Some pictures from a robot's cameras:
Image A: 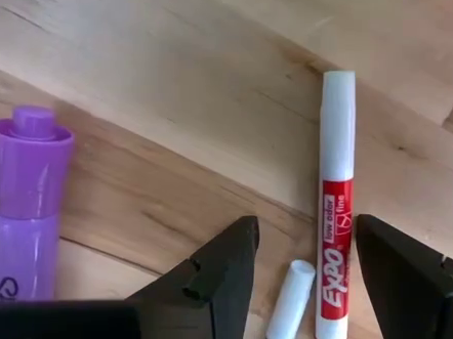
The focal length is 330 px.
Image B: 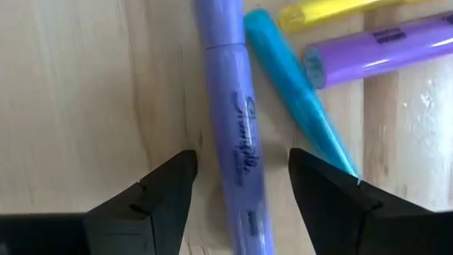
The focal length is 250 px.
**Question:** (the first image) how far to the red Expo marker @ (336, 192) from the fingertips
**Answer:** 1.0 inches.

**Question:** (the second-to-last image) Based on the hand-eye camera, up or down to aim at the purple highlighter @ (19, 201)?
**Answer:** Direction: up.

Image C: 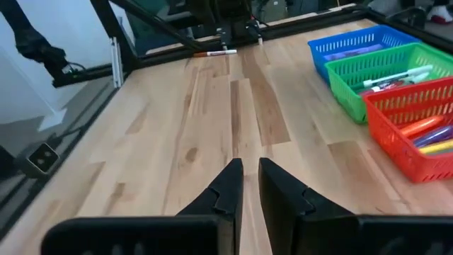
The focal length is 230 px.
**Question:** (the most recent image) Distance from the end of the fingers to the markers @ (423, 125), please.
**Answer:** About 11.6 inches from the markers @ (423, 125).

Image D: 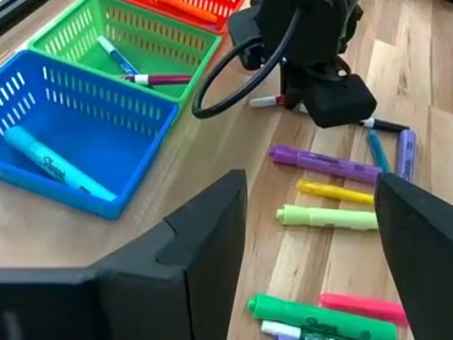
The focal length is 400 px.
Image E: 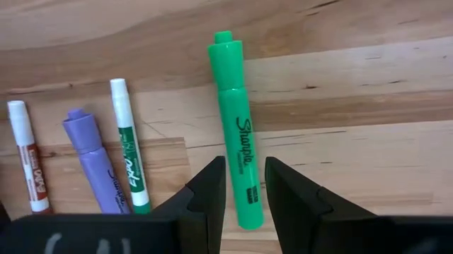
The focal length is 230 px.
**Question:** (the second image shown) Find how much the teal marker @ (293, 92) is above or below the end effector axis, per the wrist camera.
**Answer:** 1.2 inches up.

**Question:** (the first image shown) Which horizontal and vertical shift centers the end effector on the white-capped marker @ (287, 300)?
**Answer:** 0.3 inches to the left and 0.6 inches down to line up with the white-capped marker @ (287, 300).

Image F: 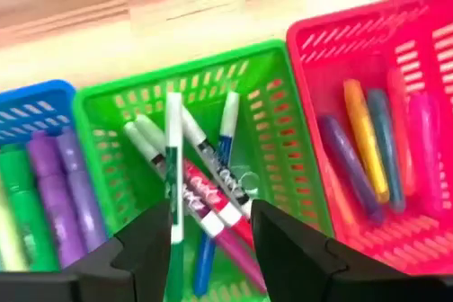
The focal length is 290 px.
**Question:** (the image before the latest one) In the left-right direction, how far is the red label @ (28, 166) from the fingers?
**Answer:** About 6.3 inches to the left, I think.

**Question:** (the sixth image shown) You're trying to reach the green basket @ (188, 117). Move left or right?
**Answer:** I'm going with left.

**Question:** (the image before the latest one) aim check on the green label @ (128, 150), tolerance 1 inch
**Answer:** no

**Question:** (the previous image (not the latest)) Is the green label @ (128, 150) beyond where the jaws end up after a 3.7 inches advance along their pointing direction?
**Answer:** no

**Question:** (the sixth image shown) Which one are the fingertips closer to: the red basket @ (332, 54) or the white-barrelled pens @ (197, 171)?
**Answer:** That would be the white-barrelled pens.

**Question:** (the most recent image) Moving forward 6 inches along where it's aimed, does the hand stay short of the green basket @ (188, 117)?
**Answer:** no

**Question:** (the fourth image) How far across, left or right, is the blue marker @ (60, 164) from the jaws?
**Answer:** Roughly 7.9 inches to the left.

